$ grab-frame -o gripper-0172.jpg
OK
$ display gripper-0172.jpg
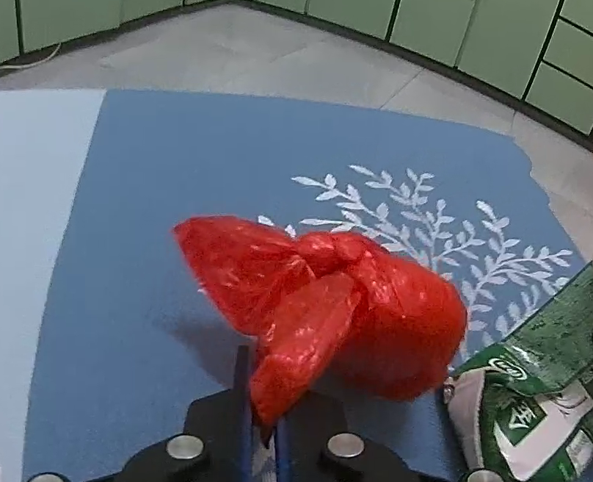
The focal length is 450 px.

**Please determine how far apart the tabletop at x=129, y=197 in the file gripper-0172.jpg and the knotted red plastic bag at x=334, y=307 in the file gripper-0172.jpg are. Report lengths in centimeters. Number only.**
13.9

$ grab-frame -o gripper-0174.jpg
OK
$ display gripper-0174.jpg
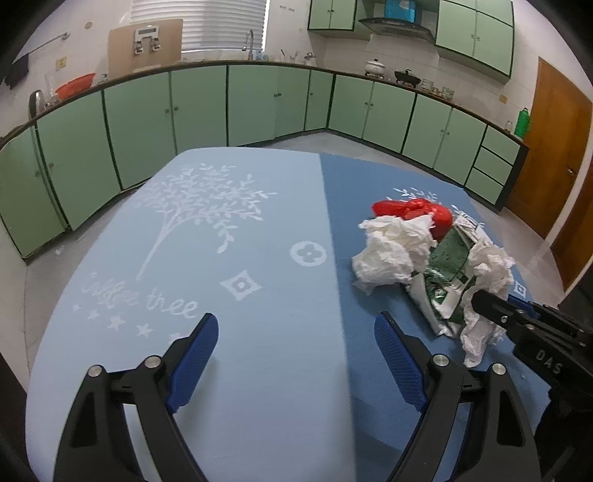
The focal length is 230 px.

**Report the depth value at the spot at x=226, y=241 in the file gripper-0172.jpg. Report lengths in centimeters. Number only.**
13.6

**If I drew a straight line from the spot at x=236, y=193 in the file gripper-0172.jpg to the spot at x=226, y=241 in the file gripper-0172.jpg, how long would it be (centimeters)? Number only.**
9.3

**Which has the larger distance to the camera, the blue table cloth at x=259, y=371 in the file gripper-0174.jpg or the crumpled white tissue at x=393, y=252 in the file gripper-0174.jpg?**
crumpled white tissue

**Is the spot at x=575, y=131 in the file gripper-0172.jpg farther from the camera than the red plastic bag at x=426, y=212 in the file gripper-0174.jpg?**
yes

